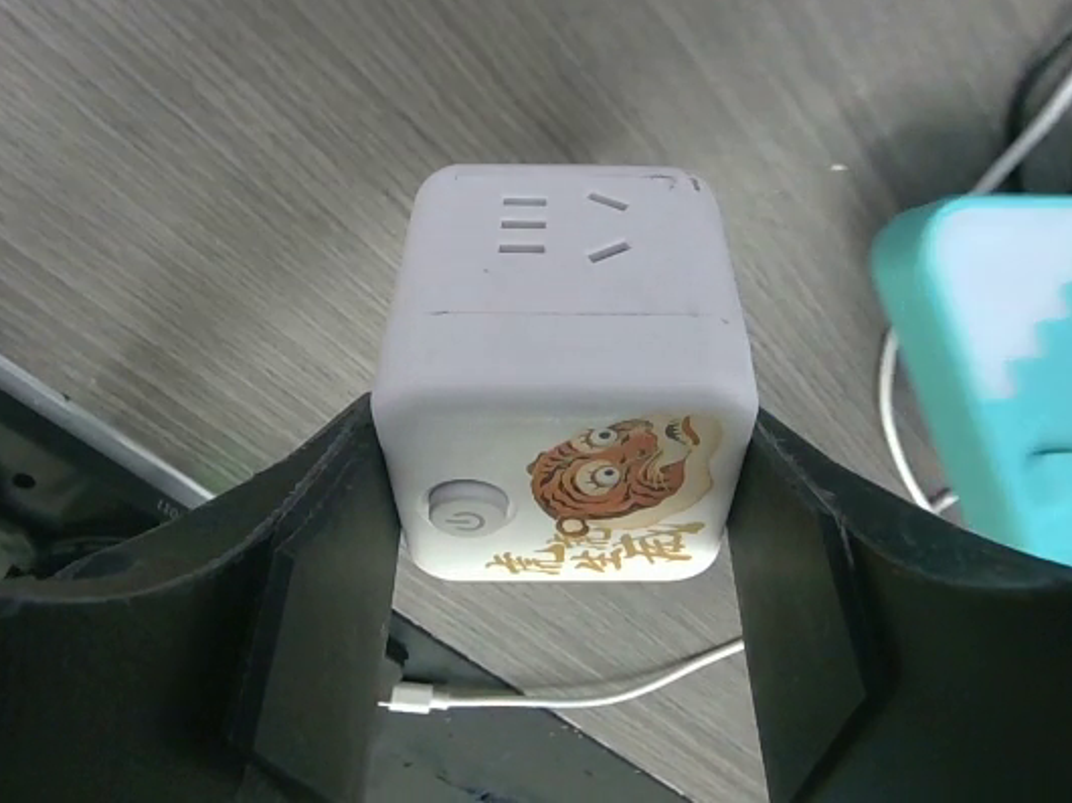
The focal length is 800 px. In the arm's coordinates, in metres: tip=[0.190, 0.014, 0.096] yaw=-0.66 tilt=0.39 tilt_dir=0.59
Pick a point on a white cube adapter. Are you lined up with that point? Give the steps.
White cube adapter: pixel (567, 379)
Spot straight below the gripper: (564, 419)
Offset right in the picture ≈ -0.002 m
Offset up in the picture ≈ 0.027 m
Picture right, in the arm's axes = (cos(yaw), sin(yaw)) = (cos(-0.66), sin(-0.66)) = (0.790, -0.613)
Picture up, in the arm's axes = (-sin(yaw), cos(yaw)) = (0.613, 0.790)
Move = offset right · picture right + offset up · picture up = -0.002 · (0.790, -0.613) + 0.027 · (0.613, 0.790) = (0.015, 0.023) m
Target = tip + move = (0.190, 0.014) + (0.015, 0.023) = (0.205, 0.037) m
Length of the move = √(0.015² + 0.023²) = 0.027 m
Lined up (within 0.02 m)? 0.027 ≥ 0.02, so no
